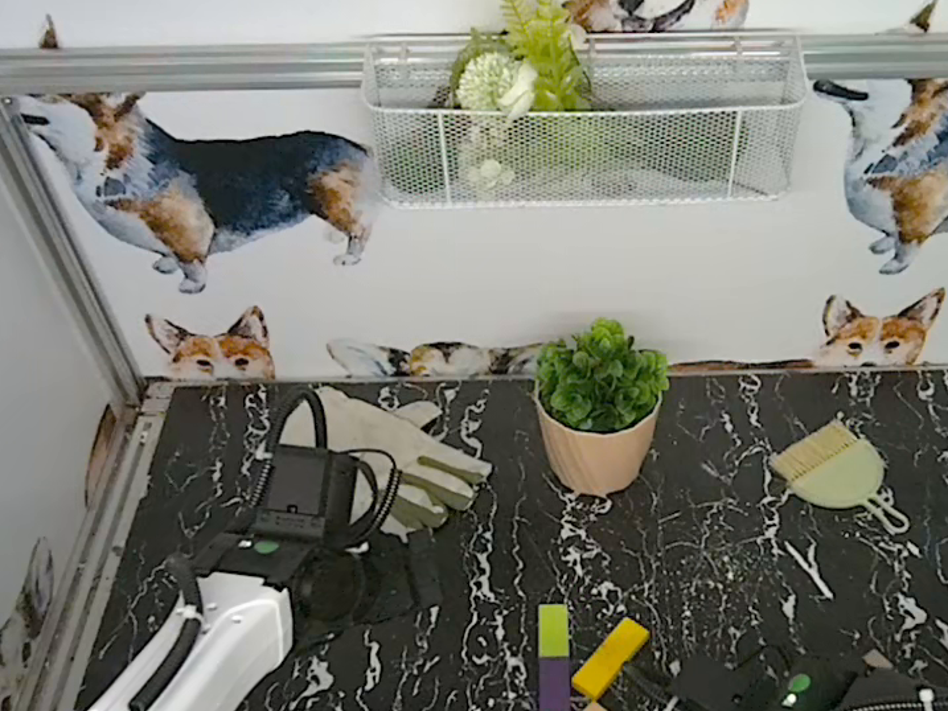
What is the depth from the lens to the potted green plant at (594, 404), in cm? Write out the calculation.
Physical size ≈ 19.3 cm
Edges: (573, 490), (614, 318)
Size in the image = sqrt((614 - 573)^2 + (490 - 318)^2) = 177 px
Focal length ≈ 990 px
Depth = focal length * physical size / size in the image = 990 * 19.3 / 177 = 107.9 cm
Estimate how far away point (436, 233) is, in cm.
112.2
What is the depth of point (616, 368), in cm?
103.3
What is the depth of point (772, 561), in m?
1.071
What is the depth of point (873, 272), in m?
1.169
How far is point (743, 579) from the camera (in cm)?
105.4
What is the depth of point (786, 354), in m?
1.275
